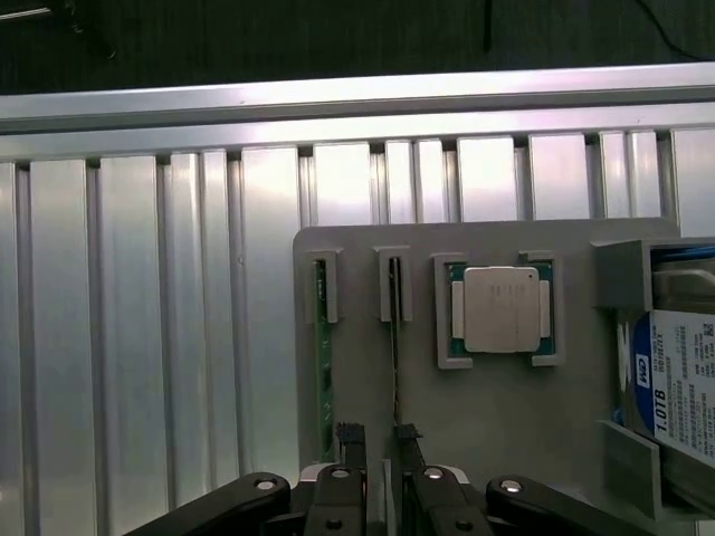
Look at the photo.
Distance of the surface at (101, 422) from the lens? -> 0.24 m
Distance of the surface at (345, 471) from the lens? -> 0.11 m
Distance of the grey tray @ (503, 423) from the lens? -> 0.23 m
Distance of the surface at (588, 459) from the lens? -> 0.23 m
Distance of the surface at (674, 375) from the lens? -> 0.19 m
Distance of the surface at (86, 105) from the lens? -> 0.24 m
